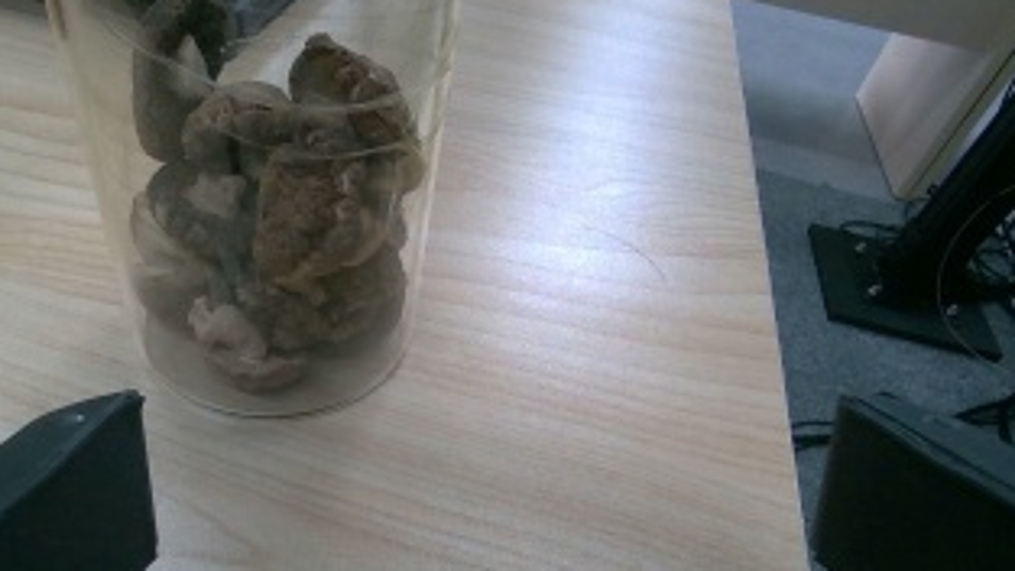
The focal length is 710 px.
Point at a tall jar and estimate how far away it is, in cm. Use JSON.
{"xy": [261, 85], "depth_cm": 10.2}
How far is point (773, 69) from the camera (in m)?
1.96
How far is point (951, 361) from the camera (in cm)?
122.5
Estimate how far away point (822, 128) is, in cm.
176.7
